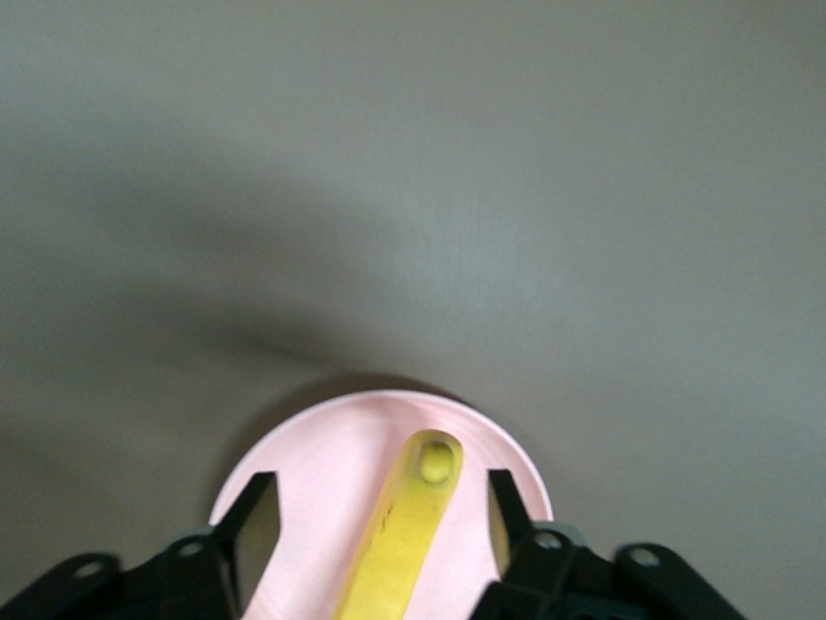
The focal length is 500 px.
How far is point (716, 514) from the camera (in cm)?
33.0
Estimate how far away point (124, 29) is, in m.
0.245
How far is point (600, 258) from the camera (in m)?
0.293
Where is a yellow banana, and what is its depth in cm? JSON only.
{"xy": [420, 483], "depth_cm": 24.8}
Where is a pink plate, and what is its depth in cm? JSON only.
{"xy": [331, 452], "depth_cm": 27.9}
